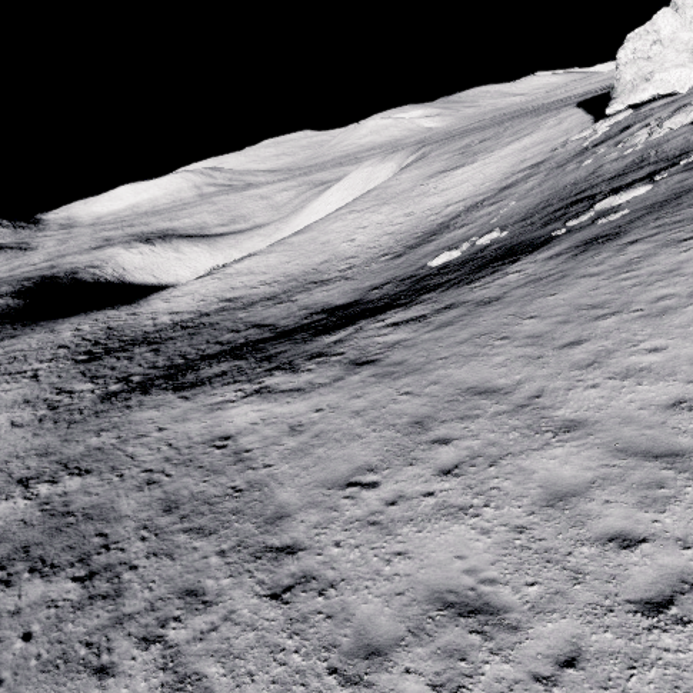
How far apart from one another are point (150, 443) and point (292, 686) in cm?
1255

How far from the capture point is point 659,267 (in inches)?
529

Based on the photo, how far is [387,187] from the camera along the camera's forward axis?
60783 millimetres

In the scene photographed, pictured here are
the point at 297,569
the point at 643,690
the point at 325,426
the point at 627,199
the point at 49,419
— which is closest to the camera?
the point at 643,690

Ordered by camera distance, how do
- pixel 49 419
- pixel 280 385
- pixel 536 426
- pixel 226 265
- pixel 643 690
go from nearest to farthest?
pixel 643 690
pixel 536 426
pixel 280 385
pixel 49 419
pixel 226 265

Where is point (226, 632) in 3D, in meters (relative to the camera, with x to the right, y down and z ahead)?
(-2.22, 5.26, 8.04)

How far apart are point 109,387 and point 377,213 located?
36416 millimetres

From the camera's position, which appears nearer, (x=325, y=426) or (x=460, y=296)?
(x=325, y=426)

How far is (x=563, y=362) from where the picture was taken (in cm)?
1150

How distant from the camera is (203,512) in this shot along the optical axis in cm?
1172

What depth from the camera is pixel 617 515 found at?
750 cm

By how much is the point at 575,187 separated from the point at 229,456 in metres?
25.3

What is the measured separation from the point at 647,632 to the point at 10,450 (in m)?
25.5

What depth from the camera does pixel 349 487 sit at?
34.4ft

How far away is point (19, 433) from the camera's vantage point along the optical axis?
76.5 ft

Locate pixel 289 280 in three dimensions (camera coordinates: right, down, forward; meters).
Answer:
(-5.74, -6.36, 44.52)

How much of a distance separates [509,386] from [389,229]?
37.3 m

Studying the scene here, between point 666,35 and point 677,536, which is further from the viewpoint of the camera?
point 666,35

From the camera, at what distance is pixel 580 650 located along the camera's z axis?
6006mm

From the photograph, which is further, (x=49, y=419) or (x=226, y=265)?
(x=226, y=265)

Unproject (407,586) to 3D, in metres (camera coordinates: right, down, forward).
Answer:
(1.01, 4.06, 7.68)

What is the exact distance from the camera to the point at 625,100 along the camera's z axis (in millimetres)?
37345

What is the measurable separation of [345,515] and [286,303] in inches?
1119
